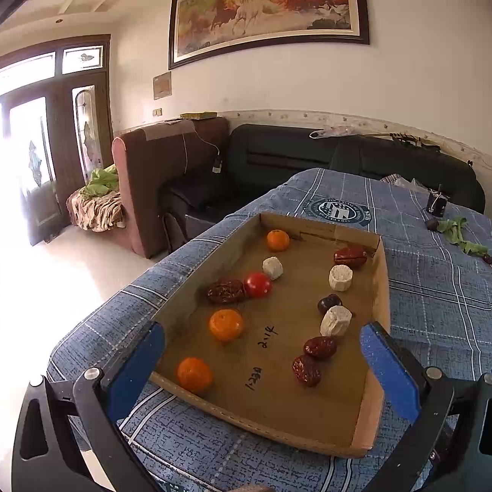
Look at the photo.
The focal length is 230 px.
Q: With two side-by-side cameras at this spot, which would have the bigger pixel offset between views: the shiny red tomato seen at (259, 284) or the small orange mandarin seen at (195, 376)?
a. the small orange mandarin
b. the shiny red tomato
A: a
Q: After exchanging the positions of the small orange mandarin seen at (195, 376) and the small dark round fruit seen at (332, 299), would the camera see the small dark round fruit seen at (332, 299) as the nearer of the two?
a. no
b. yes
A: b
Q: Is the claim 'the small dark round fruit seen at (332, 299) is not on the right side of the photo' correct?
a. yes
b. no
A: b
